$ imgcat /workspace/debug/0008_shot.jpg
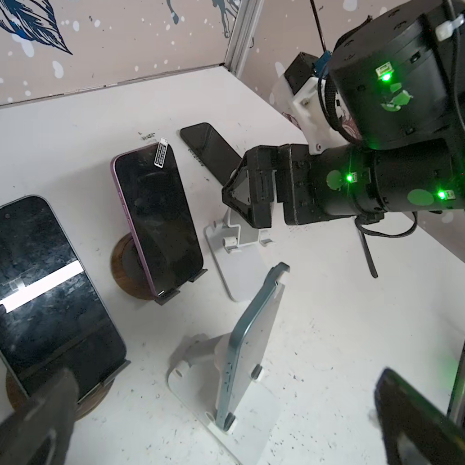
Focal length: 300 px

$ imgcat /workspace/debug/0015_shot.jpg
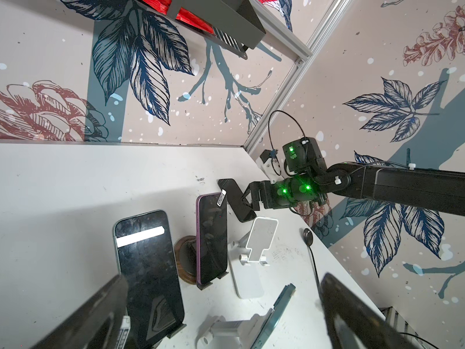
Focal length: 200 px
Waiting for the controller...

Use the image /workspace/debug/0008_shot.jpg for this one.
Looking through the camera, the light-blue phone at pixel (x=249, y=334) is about 18.4 centimetres away.
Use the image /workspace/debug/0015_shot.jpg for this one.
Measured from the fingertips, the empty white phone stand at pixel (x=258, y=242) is 34.2 centimetres away.
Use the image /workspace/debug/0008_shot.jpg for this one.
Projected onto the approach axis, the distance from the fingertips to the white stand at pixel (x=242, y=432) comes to 11.0 centimetres.
